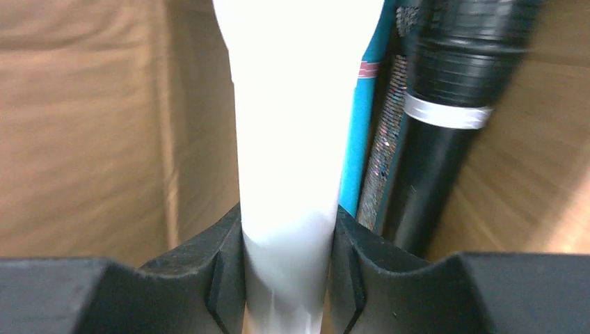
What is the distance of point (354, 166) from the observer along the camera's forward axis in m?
0.20

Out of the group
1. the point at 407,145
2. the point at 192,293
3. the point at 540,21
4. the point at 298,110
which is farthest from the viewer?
the point at 407,145

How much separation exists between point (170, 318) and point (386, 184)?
136 millimetres

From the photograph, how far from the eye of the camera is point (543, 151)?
9.9 cm

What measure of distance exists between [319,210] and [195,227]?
9.3cm

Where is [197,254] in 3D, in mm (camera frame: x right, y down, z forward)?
(-25, 23, 80)

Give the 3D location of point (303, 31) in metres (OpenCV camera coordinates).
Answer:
(0.003, -0.032, 0.071)

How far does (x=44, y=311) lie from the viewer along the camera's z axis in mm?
30

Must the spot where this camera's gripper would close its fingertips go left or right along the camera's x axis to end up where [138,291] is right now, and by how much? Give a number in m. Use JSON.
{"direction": "left", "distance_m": 0.020}

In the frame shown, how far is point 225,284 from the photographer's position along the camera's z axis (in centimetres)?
8.6

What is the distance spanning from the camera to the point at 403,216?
0.513ft

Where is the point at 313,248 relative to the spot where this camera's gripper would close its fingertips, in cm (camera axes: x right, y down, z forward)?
(1.0, 0.9, -4.9)

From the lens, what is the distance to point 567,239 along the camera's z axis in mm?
92

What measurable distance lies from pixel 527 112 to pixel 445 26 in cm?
4.3

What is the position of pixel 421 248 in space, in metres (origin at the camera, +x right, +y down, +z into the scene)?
(0.068, 0.043, 0.159)

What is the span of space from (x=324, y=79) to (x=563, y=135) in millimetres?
78

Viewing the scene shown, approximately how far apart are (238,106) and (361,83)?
0.357 ft

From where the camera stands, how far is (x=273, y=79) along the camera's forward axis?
0.251 ft

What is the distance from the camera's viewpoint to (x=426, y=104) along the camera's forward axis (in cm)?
13.0

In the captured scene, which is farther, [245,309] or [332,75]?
[245,309]

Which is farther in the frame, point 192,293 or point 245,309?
point 245,309

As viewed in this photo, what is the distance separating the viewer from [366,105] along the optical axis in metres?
0.18

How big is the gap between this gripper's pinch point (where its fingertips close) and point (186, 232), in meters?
0.06

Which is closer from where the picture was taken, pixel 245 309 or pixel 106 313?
pixel 106 313

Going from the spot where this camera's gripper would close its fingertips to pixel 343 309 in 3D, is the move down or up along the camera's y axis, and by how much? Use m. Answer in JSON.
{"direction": "down", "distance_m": 0.025}

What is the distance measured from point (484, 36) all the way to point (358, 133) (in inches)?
3.51

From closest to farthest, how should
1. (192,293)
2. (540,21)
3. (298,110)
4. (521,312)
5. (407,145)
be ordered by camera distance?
(521,312) → (192,293) → (298,110) → (540,21) → (407,145)
